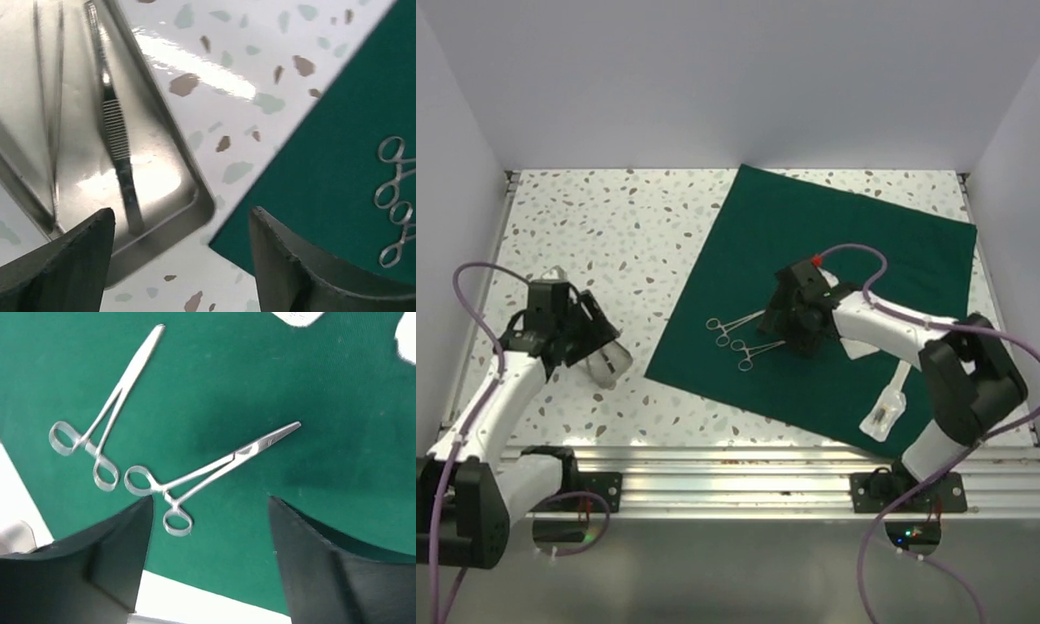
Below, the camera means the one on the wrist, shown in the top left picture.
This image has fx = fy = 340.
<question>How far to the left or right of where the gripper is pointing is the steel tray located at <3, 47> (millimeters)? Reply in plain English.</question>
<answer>Around 89 mm to the left.</answer>
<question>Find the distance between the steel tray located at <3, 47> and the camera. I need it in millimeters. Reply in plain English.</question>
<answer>167 mm.</answer>
